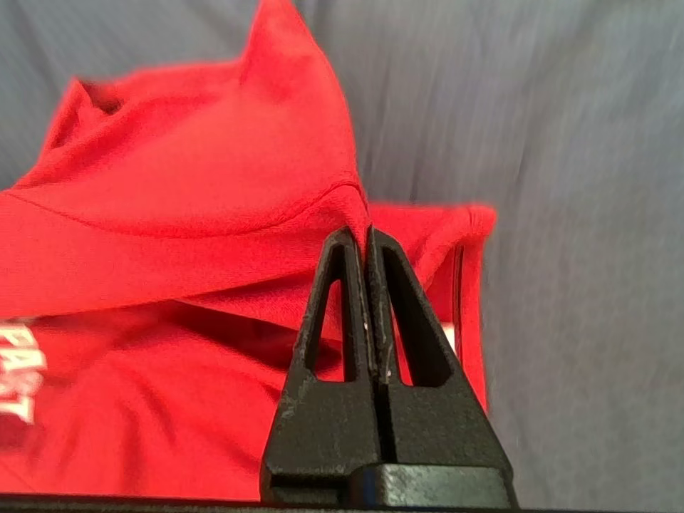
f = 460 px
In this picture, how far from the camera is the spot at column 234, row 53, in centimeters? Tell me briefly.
The depth of the spot at column 234, row 53 is 26.2 cm.
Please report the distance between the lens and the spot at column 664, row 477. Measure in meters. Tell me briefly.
The range from the camera to the spot at column 664, row 477 is 0.181 m.
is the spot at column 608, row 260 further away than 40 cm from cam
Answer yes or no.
no
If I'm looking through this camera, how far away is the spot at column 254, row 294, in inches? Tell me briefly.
The spot at column 254, row 294 sits 7.0 in from the camera.
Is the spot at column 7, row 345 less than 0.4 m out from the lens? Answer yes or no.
yes
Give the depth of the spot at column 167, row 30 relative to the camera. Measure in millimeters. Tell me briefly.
The spot at column 167, row 30 lies at roughly 274 mm from the camera.
